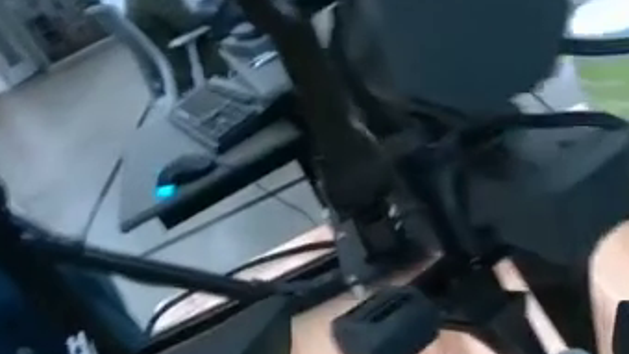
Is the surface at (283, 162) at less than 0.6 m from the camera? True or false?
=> False
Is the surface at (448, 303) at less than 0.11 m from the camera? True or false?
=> False
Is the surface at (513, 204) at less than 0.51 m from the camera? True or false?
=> True
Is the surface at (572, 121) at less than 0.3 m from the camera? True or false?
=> True
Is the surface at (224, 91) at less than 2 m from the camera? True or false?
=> True
